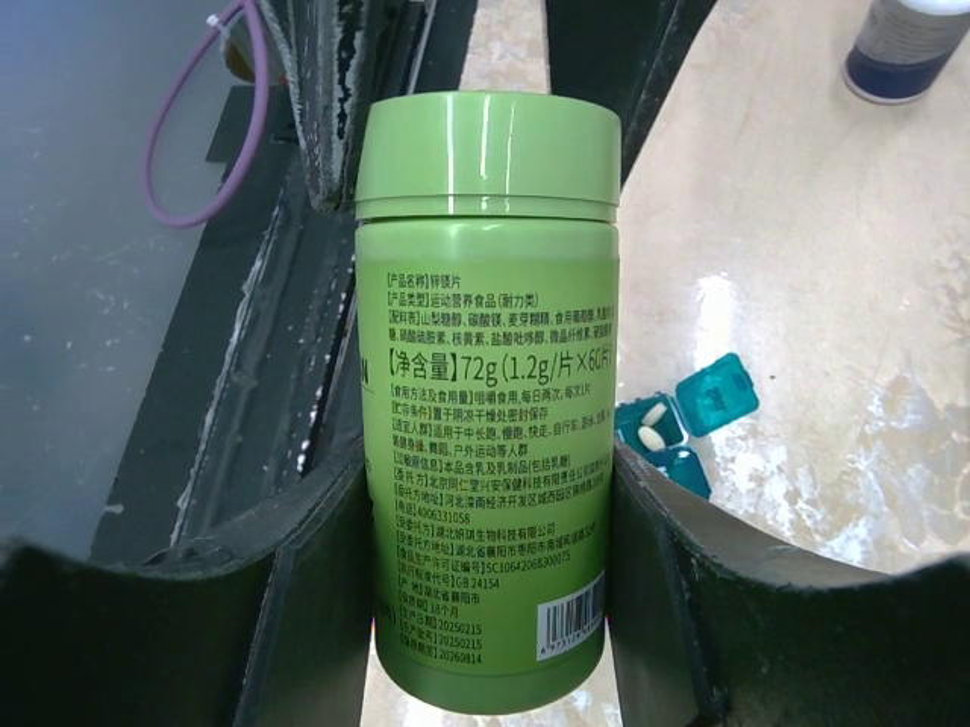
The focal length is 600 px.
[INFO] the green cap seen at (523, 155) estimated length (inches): 1.7
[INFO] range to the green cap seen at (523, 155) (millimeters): 87
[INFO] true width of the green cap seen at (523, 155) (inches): 0.7
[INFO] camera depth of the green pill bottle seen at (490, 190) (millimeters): 87
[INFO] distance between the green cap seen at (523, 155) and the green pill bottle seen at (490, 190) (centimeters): 0.7
